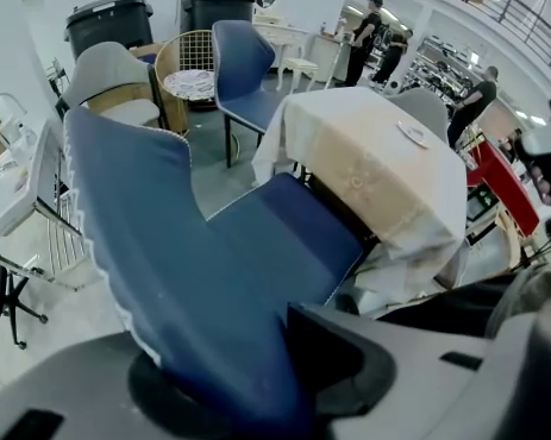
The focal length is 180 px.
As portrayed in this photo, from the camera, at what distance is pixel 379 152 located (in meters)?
0.414

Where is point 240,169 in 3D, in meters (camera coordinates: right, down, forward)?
(-0.231, -0.343, 1.169)

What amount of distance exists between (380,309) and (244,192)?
1.030 meters

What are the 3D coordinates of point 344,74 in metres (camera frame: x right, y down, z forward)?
(1.326, -2.693, 2.703)

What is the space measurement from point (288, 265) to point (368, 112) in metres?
0.599

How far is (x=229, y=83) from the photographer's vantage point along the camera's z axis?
735 millimetres

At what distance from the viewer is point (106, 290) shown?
832mm

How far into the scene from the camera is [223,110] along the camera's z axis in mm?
791

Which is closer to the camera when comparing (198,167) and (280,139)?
(280,139)

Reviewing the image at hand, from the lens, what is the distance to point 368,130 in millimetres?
474

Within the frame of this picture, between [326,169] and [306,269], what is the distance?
0.292m

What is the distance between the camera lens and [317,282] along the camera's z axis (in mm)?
457

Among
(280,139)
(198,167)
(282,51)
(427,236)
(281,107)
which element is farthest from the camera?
(282,51)

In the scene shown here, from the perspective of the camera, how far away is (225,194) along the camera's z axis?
1046 mm

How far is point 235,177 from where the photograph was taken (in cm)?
112.4

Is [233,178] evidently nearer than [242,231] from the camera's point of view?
No

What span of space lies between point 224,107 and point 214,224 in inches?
26.13

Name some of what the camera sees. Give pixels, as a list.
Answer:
- grey chair [105,76]
